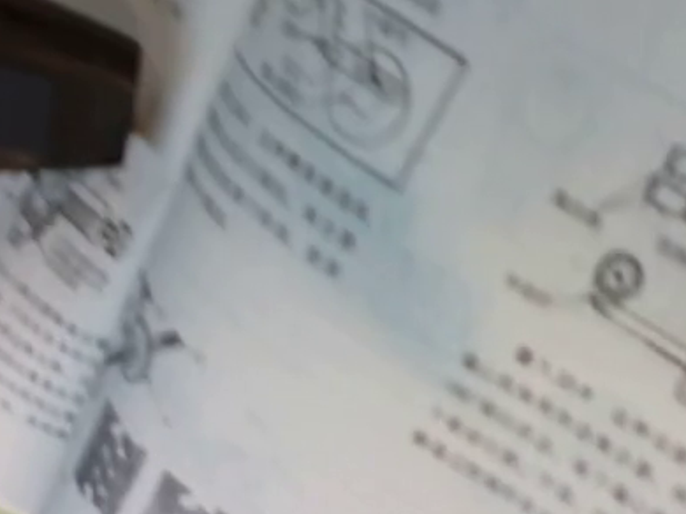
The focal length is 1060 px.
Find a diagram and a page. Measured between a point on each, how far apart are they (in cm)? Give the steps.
Diagram: at (354, 69), depth ≈ 16.6 cm
Page: at (579, 245), depth ≈ 15.7 cm
Difference across the image ≈ 4.4 cm
Depth difference = 16.6 - 15.7 = 0.9 cm
Distance = √(difference across the image² + depth difference²) = √(4.4² + 0.9²) = 4.5 cm
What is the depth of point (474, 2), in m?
0.16
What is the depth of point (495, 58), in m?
0.16
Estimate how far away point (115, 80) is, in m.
0.20
